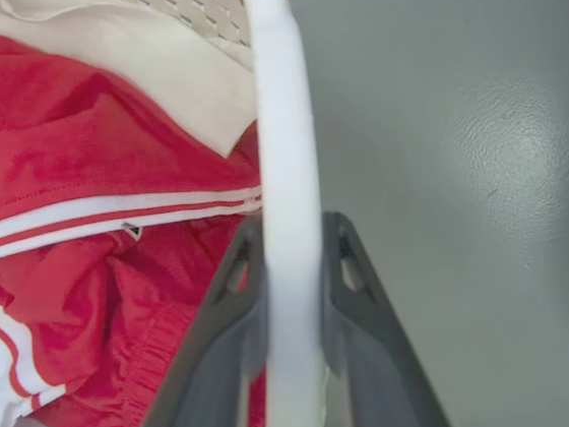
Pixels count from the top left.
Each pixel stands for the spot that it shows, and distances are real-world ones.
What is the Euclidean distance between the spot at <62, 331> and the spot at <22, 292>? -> 2.0 centimeters.
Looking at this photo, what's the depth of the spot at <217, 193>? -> 18.3 centimeters.
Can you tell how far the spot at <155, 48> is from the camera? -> 18.0 centimeters.
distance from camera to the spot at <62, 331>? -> 17.7 centimeters.
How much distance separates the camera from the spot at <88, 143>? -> 17.0 centimeters.
